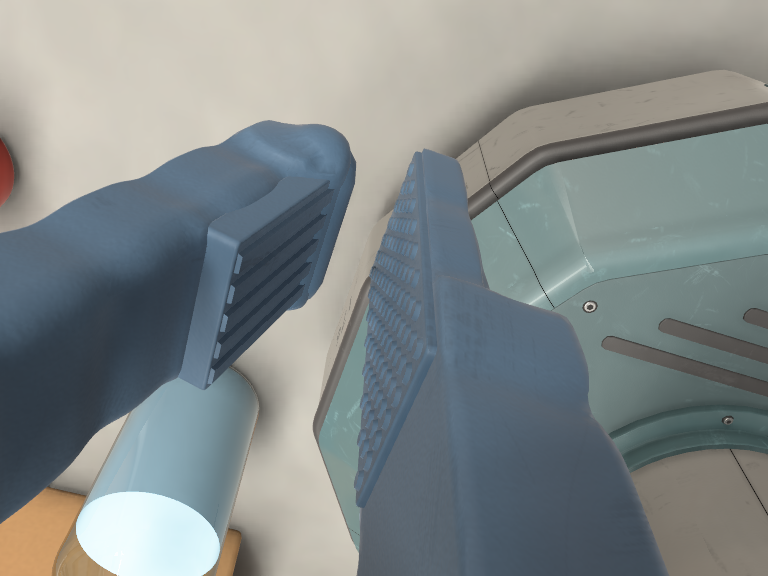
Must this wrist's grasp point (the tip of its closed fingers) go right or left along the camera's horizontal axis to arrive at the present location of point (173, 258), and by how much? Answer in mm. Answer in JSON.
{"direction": "left", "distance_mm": 28}

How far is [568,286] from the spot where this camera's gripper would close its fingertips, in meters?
0.254

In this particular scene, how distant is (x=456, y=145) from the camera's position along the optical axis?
1.769 feet

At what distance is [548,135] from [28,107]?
0.408 metres

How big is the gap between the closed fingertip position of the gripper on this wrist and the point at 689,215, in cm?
28.2

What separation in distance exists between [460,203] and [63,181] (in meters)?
0.536

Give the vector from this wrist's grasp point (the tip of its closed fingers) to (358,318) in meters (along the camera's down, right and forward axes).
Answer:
(0.038, -0.019, 0.315)

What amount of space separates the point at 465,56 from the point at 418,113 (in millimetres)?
56

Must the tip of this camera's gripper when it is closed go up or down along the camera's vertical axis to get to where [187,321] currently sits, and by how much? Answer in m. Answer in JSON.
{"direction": "down", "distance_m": 0.021}

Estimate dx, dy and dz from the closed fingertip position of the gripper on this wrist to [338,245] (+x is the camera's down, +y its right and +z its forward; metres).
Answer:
(-0.021, -0.042, 0.446)

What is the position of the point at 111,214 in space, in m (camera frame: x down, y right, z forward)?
(-0.009, -0.033, 0.081)

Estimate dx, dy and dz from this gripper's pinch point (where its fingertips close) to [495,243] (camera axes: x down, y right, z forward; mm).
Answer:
(-10, 66, 255)

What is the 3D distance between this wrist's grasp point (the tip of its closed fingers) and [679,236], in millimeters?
273

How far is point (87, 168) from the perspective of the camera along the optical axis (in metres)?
0.557

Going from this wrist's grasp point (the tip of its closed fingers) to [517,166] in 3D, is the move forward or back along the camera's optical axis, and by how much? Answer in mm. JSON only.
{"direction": "forward", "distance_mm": 257}

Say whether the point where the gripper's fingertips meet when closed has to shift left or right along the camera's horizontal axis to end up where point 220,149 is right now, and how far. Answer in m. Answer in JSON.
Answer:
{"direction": "left", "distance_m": 0.028}

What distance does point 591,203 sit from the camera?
0.379m

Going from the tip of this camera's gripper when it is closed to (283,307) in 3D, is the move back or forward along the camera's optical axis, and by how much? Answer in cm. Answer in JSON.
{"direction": "back", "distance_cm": 2.4}

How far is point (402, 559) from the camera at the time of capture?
7.0 centimetres

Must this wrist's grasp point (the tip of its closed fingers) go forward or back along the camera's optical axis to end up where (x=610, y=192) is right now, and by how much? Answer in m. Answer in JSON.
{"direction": "forward", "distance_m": 0.234}
